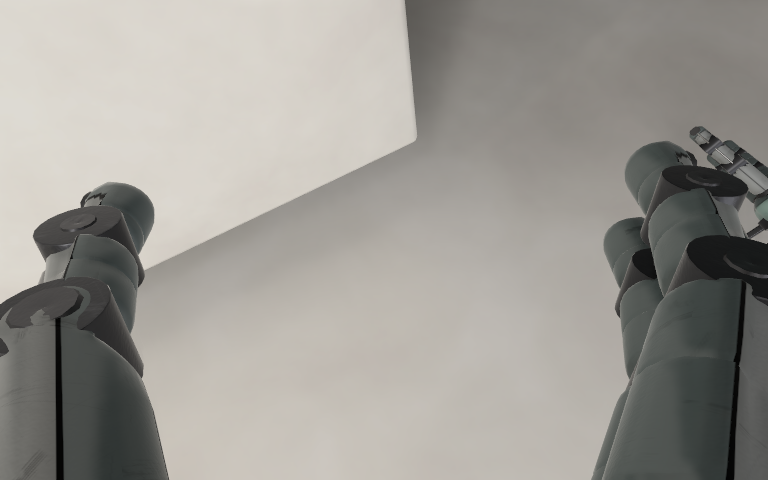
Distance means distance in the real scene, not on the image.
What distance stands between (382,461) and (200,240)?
0.440 meters

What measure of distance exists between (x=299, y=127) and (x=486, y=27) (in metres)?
0.703

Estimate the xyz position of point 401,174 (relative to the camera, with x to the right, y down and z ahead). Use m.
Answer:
(0.036, -0.134, 0.913)

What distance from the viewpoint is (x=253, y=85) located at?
526 millimetres

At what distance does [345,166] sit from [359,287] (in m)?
0.225

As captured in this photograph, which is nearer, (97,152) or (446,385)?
(97,152)

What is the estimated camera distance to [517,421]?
0.672m

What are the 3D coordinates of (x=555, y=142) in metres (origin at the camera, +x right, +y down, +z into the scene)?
(0.348, -0.198, 0.902)

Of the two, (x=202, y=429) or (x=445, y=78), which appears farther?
(x=445, y=78)

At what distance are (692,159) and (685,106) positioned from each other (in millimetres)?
982

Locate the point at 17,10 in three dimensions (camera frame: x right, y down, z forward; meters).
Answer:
(-0.305, -0.191, 0.371)

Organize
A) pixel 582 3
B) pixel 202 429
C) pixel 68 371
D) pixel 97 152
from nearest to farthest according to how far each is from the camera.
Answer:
pixel 68 371 → pixel 97 152 → pixel 202 429 → pixel 582 3

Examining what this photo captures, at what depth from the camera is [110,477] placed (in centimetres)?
5.3

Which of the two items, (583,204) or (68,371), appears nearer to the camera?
(68,371)

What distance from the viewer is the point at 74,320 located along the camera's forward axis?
7.5 centimetres

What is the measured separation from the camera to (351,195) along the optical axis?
2.968 ft

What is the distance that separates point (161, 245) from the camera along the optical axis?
669 mm

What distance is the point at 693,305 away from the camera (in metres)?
0.063

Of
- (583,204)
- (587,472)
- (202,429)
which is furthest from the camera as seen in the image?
(583,204)

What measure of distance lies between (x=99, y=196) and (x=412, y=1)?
122.5cm

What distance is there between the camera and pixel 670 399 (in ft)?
0.164

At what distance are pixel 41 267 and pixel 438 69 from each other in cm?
85.5

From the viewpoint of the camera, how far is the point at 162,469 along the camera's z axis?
0.062 metres
